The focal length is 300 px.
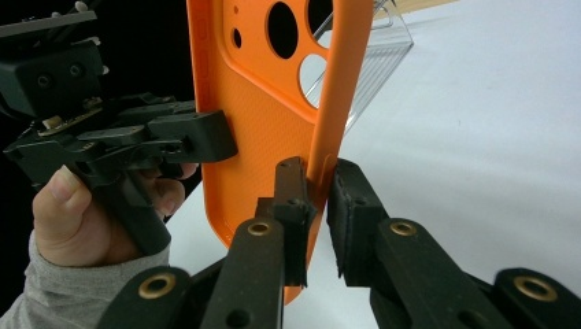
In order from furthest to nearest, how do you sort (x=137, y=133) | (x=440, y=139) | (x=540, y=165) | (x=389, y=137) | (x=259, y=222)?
(x=389, y=137) → (x=440, y=139) → (x=540, y=165) → (x=137, y=133) → (x=259, y=222)

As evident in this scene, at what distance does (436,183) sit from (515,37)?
16.4 cm

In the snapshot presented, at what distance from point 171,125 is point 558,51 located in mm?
297

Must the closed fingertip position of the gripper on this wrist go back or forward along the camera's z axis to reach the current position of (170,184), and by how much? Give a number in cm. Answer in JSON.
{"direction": "forward", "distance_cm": 10.2}

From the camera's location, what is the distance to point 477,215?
20.2cm

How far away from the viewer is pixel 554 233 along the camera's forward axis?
0.170 m

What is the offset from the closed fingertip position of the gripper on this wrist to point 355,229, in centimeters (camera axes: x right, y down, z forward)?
(0.8, 1.0, -3.6)

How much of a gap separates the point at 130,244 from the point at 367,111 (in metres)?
0.274

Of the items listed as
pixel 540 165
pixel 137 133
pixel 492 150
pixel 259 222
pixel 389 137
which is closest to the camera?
pixel 259 222

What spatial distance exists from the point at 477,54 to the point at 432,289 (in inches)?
12.45

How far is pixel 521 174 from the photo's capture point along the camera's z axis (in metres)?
0.200

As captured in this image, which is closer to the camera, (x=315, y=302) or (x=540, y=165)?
(x=540, y=165)

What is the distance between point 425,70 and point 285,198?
12.27 inches

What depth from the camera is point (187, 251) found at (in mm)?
423

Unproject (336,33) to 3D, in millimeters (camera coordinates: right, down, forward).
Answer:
(11, -31, 71)

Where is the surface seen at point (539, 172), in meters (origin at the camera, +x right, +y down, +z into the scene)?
(0.164, 0.005, 0.195)

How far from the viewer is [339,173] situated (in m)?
0.092

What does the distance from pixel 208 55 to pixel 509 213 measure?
0.208m

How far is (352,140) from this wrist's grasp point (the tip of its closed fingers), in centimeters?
23.3

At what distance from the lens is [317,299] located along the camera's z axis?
0.799 ft

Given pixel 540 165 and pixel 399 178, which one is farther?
pixel 399 178

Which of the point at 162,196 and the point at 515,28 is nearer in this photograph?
the point at 162,196

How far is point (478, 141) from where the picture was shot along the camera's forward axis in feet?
0.771

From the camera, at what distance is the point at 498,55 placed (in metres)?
0.273

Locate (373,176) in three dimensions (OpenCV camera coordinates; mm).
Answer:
(80, 12, 285)

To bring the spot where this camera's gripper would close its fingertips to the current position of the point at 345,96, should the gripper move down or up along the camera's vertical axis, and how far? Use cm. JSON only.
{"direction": "up", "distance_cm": 2.5}

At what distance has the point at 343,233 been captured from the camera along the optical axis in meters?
0.079
